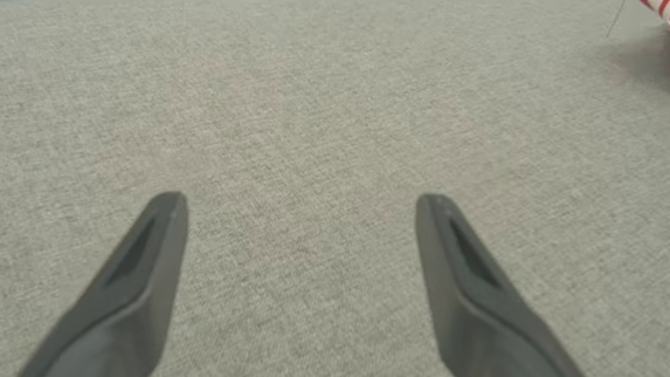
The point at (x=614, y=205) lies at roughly 22.6cm from the camera.
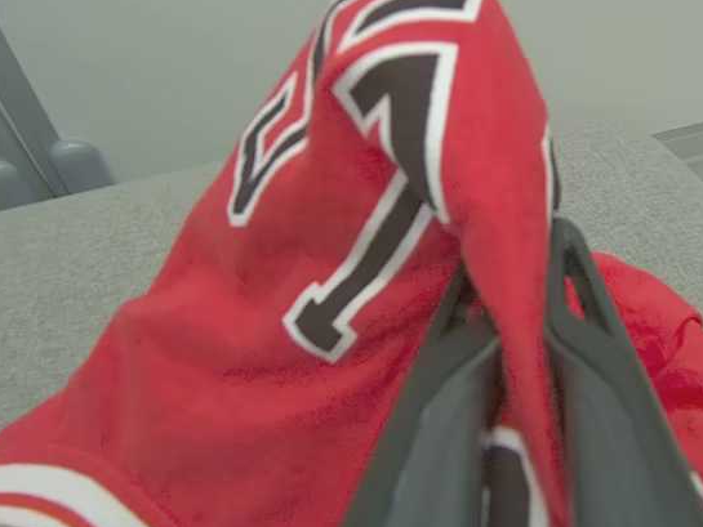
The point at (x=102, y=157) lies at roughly 70.4cm from the camera.
